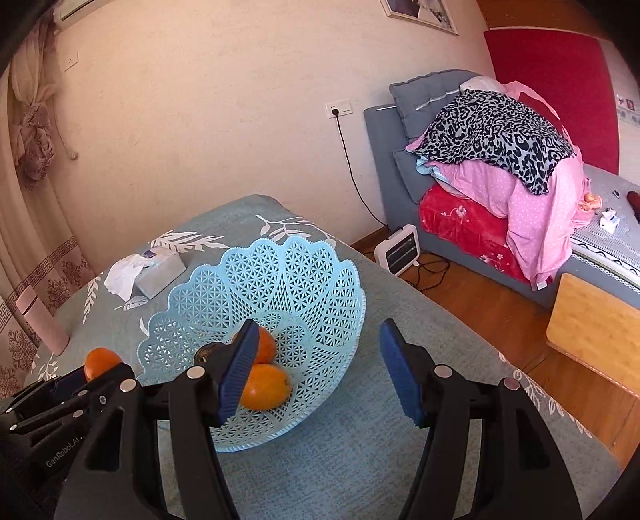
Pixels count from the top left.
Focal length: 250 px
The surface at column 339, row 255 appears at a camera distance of 30.9 cm.
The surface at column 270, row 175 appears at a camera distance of 117.4 cm.
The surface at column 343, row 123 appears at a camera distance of 124.8 cm.
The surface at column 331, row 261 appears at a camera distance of 22.0 cm.
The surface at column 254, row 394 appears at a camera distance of 15.3 cm.
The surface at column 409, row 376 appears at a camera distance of 7.6 cm.
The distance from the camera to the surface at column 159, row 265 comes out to 35.6 cm.
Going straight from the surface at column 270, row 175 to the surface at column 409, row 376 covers 122.7 cm.
